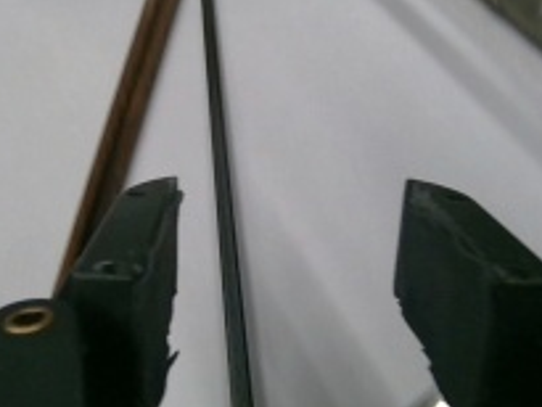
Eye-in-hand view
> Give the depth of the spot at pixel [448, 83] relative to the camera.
That's 19.1 cm.
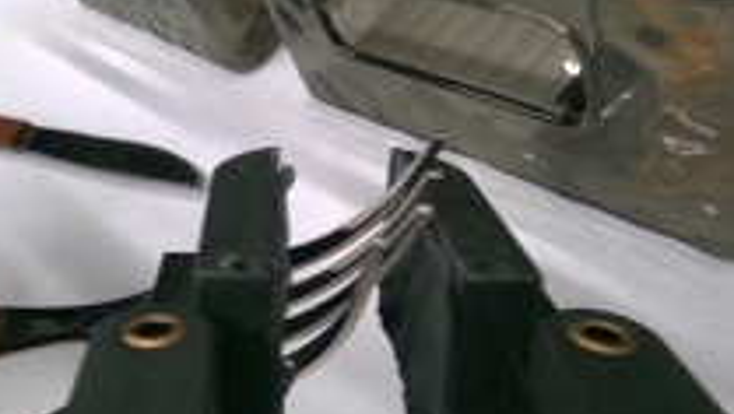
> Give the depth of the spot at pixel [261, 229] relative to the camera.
That's 8.0 cm.
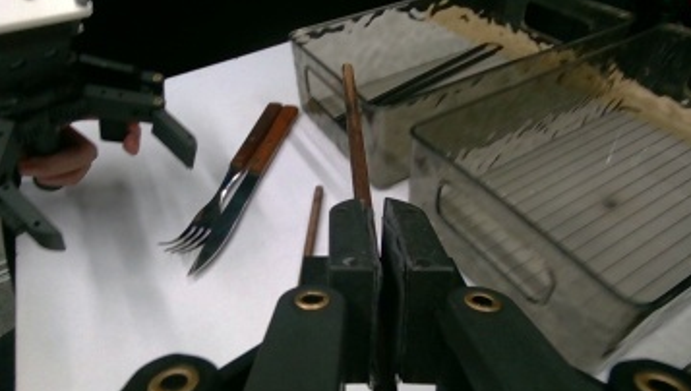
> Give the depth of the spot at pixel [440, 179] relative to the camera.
That's 25.0 cm.
